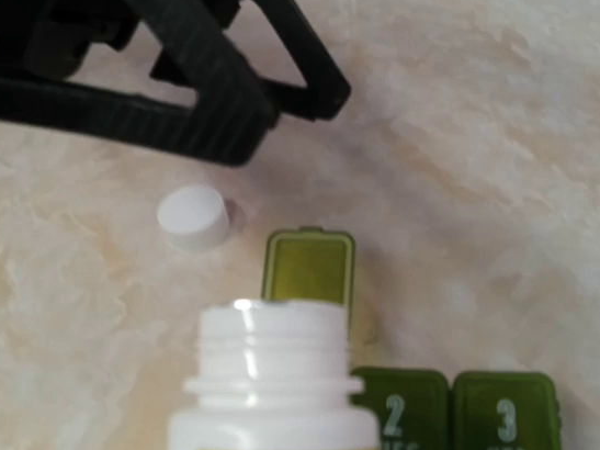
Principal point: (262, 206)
Relative to the camera, where is the white bottle? Axes are x right, y down, z forward; units are cm. [0.2, 2.4, 7.5]
